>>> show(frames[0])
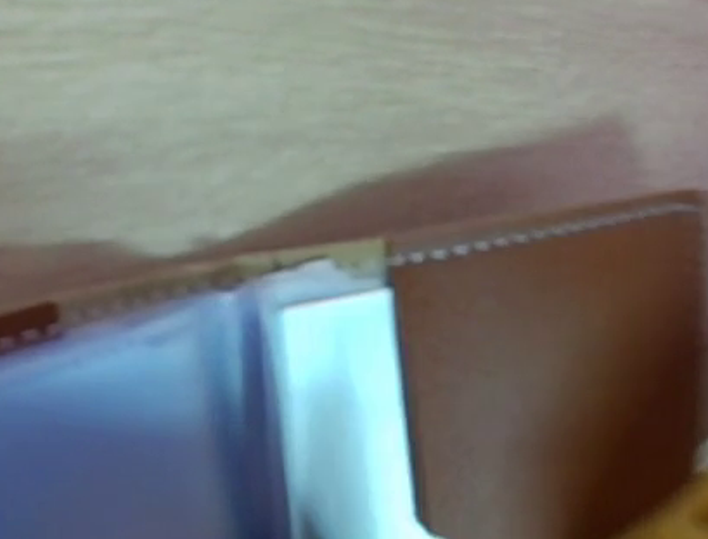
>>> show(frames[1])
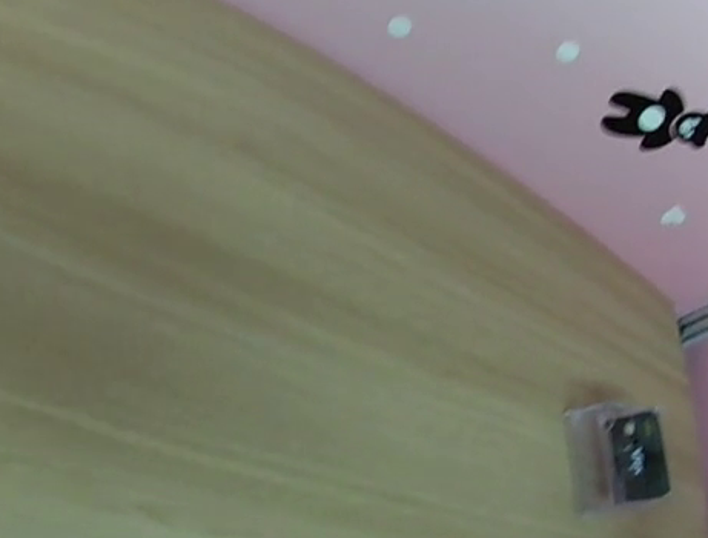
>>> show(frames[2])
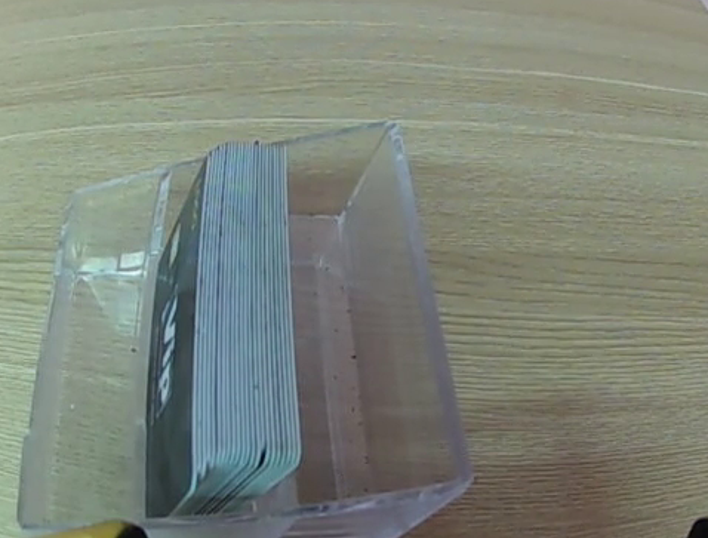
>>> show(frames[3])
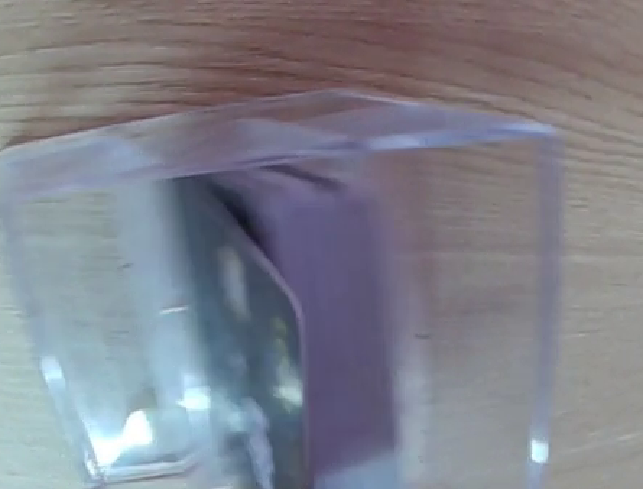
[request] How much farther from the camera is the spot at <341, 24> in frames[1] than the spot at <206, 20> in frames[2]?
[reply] 28.3 cm.
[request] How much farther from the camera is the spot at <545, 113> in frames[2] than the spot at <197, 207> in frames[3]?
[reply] 13.9 cm.
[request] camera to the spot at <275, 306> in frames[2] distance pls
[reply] 12.9 cm.
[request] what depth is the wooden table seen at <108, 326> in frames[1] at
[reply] 36.7 cm.
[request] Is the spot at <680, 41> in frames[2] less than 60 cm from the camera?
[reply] Yep.
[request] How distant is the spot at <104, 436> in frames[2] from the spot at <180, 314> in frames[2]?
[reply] 7.2 cm.
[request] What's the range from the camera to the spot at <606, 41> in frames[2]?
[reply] 32.4 cm.
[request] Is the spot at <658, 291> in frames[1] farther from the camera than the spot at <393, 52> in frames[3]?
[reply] Yep.
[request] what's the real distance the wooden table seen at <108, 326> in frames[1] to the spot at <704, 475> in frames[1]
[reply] 86.8 cm.
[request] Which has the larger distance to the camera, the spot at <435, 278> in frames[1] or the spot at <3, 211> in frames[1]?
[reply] The spot at <435, 278> in frames[1].
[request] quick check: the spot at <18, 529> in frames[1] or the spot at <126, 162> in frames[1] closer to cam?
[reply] The spot at <18, 529> in frames[1].
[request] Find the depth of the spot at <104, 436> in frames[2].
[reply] 17.7 cm.
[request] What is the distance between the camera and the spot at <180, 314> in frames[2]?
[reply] 13.4 cm.
